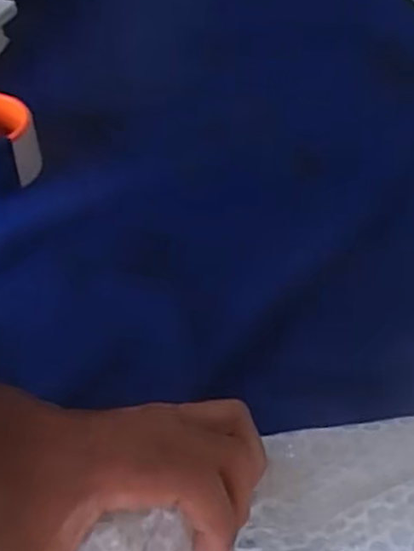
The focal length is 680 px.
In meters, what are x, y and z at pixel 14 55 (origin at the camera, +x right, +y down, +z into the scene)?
(-0.210, -0.245, 0.775)

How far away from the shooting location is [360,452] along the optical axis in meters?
0.343

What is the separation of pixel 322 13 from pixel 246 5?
0.321 ft

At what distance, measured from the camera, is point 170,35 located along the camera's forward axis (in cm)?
83.9

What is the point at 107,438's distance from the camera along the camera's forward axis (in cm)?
31.6

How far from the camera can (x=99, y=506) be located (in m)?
0.295

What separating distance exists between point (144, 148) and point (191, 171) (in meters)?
0.055

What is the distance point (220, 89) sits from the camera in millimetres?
758

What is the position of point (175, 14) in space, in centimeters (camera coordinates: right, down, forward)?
(-3.8, -33.0, 85.0)

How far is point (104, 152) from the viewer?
65.4 cm

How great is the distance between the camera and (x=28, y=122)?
24.17 inches

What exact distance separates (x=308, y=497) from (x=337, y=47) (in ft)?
2.095

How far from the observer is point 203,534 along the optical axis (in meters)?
0.282

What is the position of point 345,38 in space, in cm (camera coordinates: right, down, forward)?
(17.5, -29.8, 82.3)

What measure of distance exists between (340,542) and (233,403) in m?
0.080

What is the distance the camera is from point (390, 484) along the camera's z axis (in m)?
0.325

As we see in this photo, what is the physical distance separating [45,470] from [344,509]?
0.450 ft
